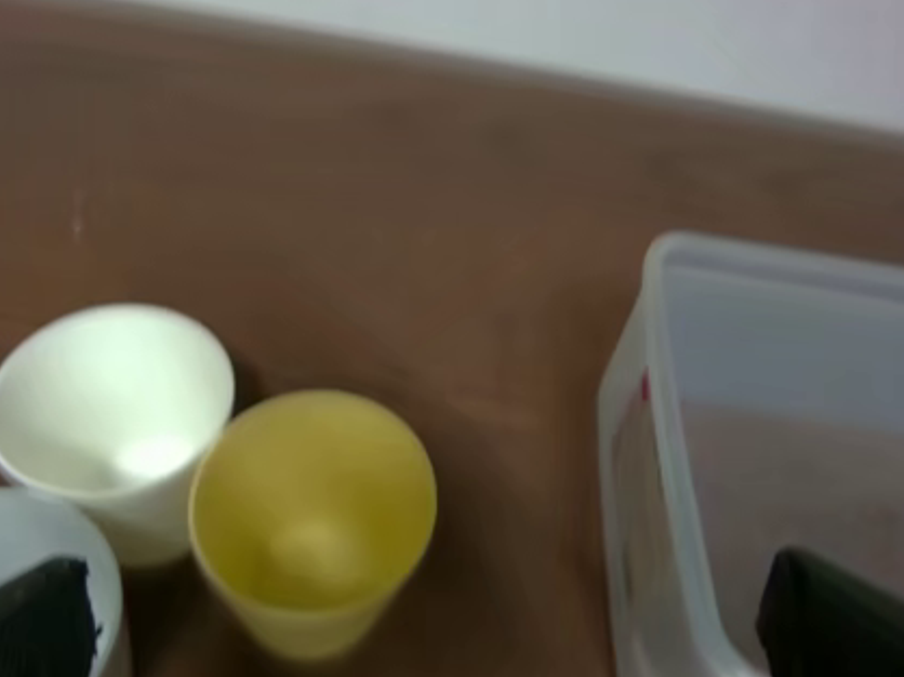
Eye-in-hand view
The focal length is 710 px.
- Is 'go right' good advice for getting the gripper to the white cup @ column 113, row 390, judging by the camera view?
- no
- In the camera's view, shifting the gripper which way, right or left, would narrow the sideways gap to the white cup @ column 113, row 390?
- left
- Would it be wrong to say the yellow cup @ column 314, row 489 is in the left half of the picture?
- no
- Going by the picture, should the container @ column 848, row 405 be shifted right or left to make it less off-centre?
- left
